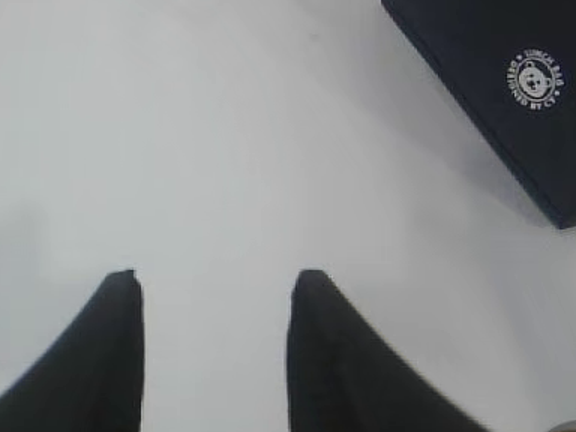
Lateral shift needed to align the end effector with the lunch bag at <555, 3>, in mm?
Looks like 180 mm to the right.

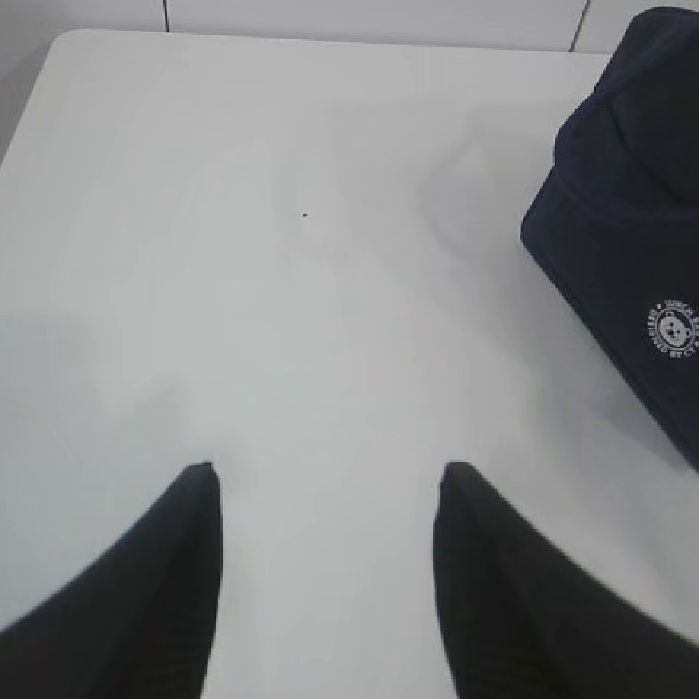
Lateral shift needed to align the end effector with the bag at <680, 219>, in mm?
Looks like 169 mm to the right.

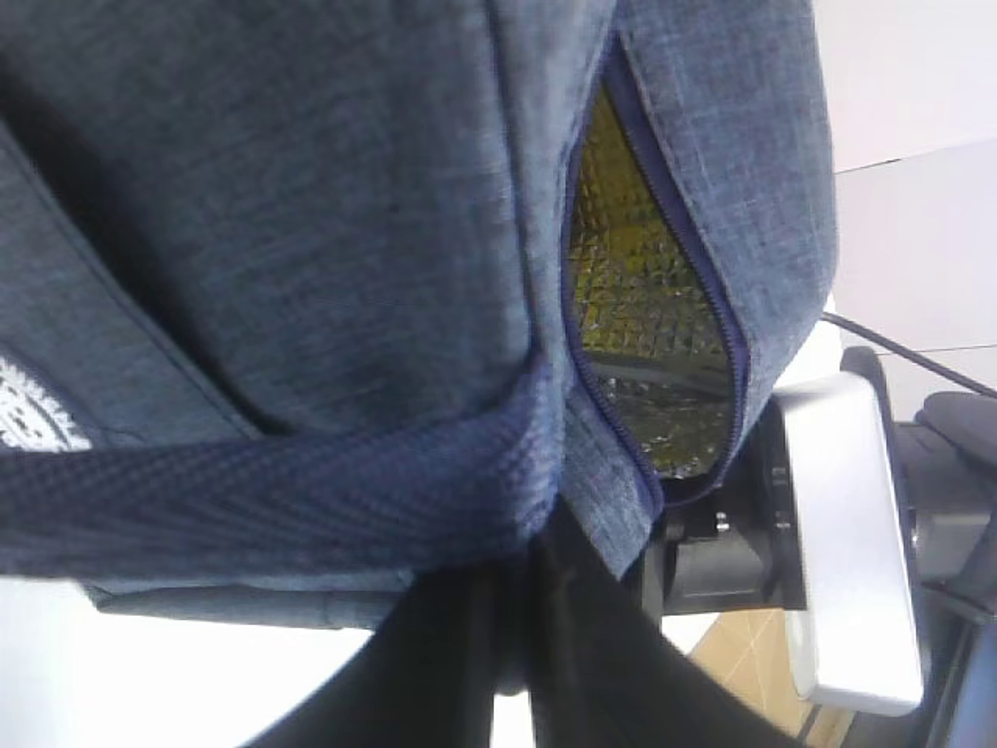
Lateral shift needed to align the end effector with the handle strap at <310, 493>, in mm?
Looks like 24 mm to the left.

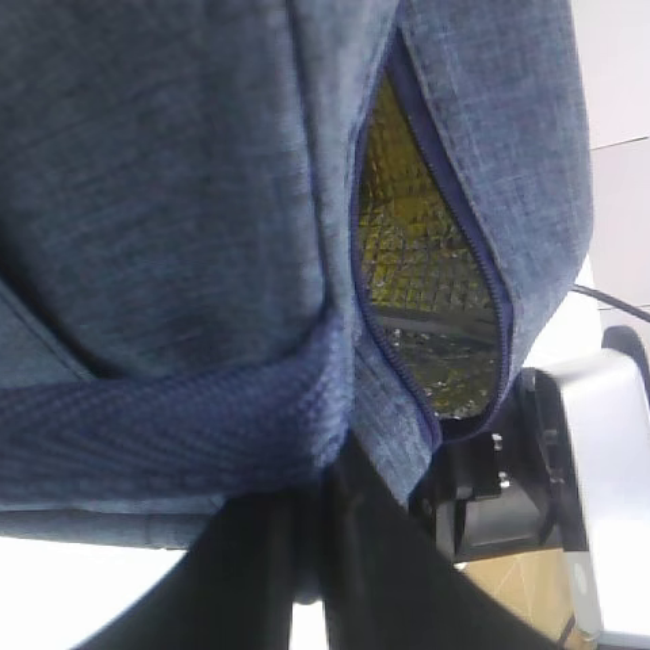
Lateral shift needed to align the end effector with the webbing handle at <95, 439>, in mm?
Looks like 30 mm to the left.

